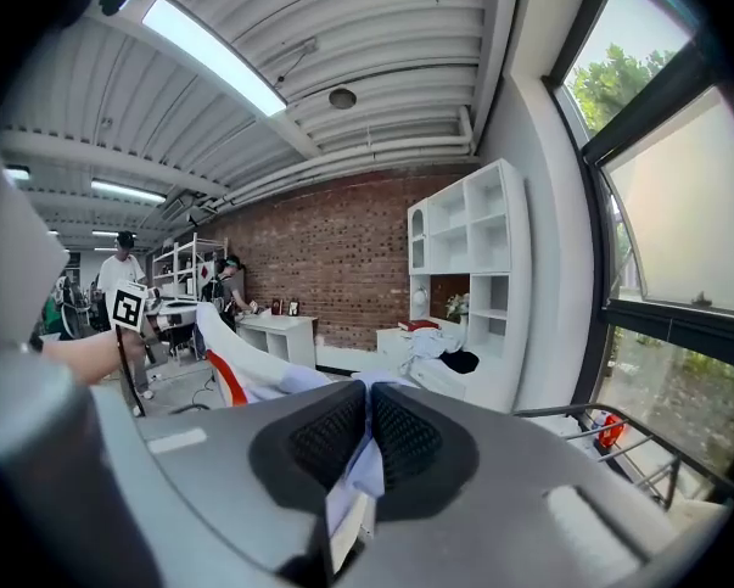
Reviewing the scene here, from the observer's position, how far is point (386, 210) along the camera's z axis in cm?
195.3

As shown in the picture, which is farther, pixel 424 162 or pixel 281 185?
pixel 281 185

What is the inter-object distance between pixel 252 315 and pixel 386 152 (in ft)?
8.285

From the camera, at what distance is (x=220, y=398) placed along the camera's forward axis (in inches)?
59.20

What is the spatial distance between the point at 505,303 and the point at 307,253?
7.171ft

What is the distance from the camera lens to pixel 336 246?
216.6 cm

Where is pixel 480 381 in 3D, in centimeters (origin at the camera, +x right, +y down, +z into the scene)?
(54.2, 42.5, 75.0)

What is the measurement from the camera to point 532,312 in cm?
88.9

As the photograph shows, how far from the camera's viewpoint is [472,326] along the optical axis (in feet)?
3.578

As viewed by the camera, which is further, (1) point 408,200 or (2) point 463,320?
(1) point 408,200

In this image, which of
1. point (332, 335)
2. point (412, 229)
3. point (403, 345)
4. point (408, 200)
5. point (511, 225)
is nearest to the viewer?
point (511, 225)

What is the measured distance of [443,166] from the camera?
1714 mm

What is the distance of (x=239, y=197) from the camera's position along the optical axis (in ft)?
7.366

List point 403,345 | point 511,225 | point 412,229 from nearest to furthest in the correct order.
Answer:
1. point 511,225
2. point 403,345
3. point 412,229

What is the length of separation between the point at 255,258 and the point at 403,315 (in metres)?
2.344

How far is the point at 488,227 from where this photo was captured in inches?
40.87

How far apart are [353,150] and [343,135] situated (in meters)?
0.371

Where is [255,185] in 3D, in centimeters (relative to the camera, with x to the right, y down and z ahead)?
(-148.1, -141.7, 200.3)

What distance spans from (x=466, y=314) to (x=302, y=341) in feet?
5.661

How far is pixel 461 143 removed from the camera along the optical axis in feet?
4.181

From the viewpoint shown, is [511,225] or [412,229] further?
[412,229]

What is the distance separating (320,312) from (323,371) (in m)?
0.795

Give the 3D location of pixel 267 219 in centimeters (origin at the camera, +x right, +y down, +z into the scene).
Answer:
(-149.3, -110.2, 245.0)
